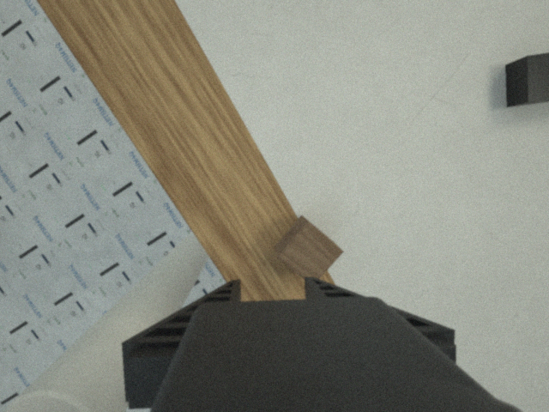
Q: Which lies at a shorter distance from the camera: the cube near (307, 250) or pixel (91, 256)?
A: the cube near (307, 250)
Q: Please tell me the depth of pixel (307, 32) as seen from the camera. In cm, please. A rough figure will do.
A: approximately 24 cm
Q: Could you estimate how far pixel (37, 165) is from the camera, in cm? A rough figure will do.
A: approximately 105 cm
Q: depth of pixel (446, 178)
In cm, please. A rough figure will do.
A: approximately 26 cm
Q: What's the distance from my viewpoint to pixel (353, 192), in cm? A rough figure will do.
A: approximately 25 cm
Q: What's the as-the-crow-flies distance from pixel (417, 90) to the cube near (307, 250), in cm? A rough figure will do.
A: approximately 15 cm
